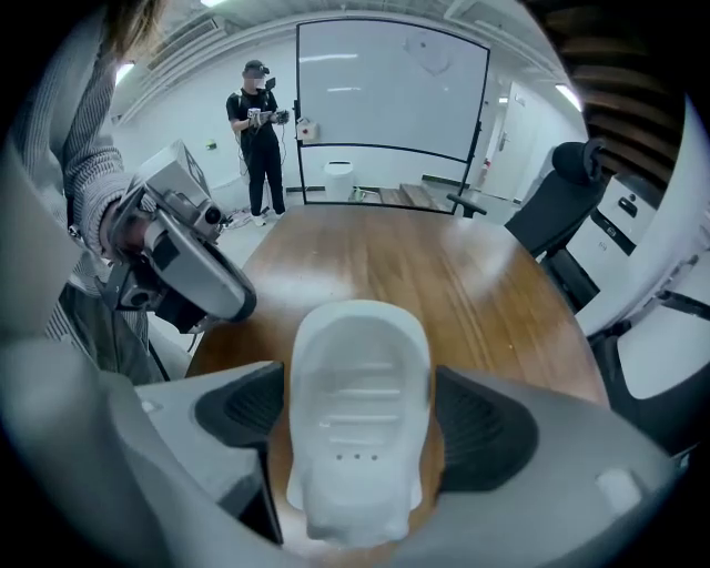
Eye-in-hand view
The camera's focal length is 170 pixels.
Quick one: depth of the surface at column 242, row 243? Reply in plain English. Measured from the camera, the surface at column 242, row 243 is 1.65 m away.
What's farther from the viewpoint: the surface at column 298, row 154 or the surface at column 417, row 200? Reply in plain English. Ranking the surface at column 298, row 154 and the surface at column 417, row 200 by depth, the farther comes out as the surface at column 417, row 200.
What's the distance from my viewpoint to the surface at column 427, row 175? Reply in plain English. The distance between the lens and the surface at column 427, row 175 is 2.32 m.
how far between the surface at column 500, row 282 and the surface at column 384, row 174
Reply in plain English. Going straight from the surface at column 500, row 282 to the surface at column 384, row 174 covers 2.73 m.
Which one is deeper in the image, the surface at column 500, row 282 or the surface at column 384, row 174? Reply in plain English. Comparing the surface at column 384, row 174 with the surface at column 500, row 282, the object at greater depth is the surface at column 384, row 174.
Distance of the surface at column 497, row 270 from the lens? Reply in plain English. From the lens, the surface at column 497, row 270 is about 0.24 m away.
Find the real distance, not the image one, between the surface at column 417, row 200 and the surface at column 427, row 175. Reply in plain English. The Euclidean distance from the surface at column 417, row 200 to the surface at column 427, row 175 measures 0.87 m.
